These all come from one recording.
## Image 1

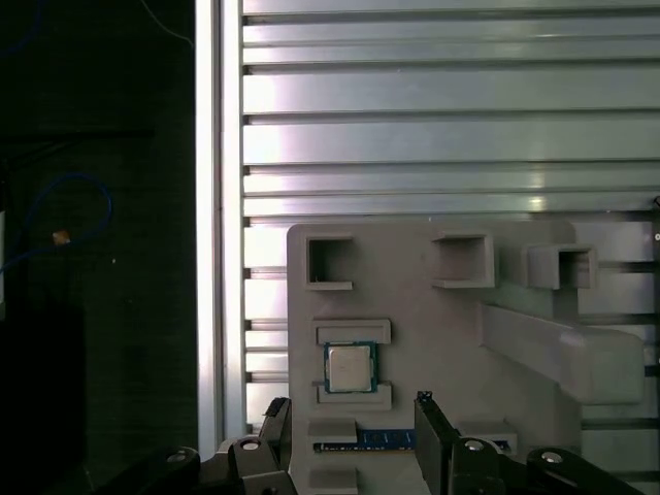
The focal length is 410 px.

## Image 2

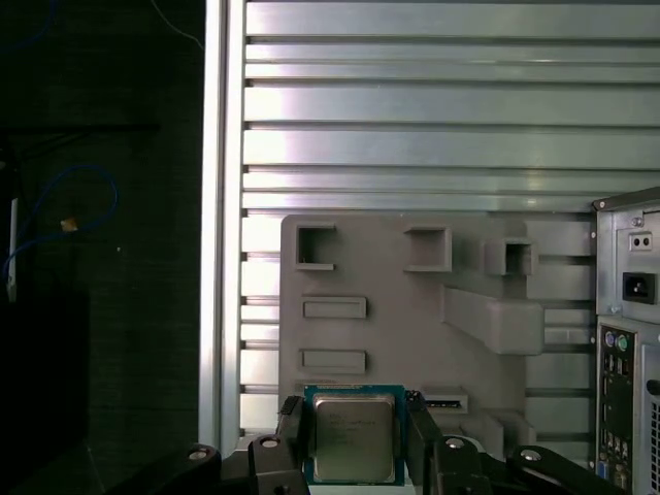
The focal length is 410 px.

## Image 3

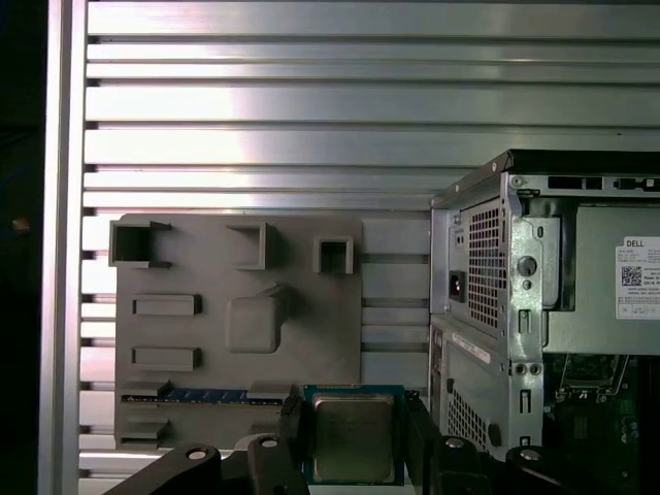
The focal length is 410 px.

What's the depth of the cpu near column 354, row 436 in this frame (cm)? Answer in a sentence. The camera sees the cpu near column 354, row 436 at a depth of 14.4cm.
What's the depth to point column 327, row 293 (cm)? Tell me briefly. The depth of point column 327, row 293 is 36.2cm.
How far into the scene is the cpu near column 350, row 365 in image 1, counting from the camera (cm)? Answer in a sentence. The distance between the camera and the cpu near column 350, row 365 in image 1 comes out to 29.1cm.
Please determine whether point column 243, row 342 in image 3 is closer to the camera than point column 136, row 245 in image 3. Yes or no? yes
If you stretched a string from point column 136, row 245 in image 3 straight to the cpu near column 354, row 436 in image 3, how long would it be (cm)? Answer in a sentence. The 3D distance between point column 136, row 245 in image 3 and the cpu near column 354, row 436 in image 3 comes to 28.1cm.
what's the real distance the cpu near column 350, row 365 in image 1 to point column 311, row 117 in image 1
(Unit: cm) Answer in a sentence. The real-world distance between the cpu near column 350, row 365 in image 1 and point column 311, row 117 in image 1 is approximately 19.0cm.
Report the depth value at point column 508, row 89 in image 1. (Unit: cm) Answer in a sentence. The distance between the lens and point column 508, row 89 in image 1 is 31.4cm.
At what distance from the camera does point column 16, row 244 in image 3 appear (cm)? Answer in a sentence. The distance from the camera to point column 16, row 244 in image 3 is 121.4cm.
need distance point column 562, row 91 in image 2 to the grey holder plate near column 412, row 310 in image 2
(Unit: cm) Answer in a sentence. Point column 562, row 91 in image 2 and the grey holder plate near column 412, row 310 in image 2 are 24.1cm apart.
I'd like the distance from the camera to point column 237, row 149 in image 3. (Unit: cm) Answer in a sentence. Measured from the camera, point column 237, row 149 in image 3 is 37.1cm away.
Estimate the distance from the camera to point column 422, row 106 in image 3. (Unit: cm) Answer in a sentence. As far as I can tell, point column 422, row 106 in image 3 is 37.0cm from the camera.
